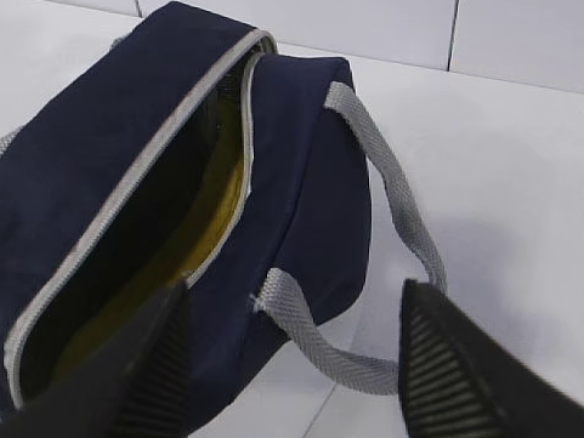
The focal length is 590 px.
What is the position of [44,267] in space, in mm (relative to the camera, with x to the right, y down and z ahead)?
(-99, 19, 242)

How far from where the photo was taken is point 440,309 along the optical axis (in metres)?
0.10

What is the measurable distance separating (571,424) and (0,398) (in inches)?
9.69

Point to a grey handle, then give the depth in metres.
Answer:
(391, 188), 0.312 metres

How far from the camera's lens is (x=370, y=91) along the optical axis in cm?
62.8

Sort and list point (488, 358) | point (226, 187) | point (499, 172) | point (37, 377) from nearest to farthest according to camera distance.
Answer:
point (488, 358)
point (37, 377)
point (226, 187)
point (499, 172)

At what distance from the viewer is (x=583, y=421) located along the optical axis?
0.241 ft

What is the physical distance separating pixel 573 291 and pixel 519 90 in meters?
0.25

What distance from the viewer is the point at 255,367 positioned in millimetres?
226

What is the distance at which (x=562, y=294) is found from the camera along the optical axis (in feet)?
1.44

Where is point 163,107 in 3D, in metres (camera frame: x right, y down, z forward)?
(-0.061, -0.053, 0.281)

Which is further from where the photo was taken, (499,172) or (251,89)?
(499,172)

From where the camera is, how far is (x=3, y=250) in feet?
0.80

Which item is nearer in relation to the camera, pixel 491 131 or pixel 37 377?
pixel 37 377

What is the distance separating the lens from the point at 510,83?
2.023 feet

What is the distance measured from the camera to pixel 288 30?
2.288 feet

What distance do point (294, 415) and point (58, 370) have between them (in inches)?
6.58
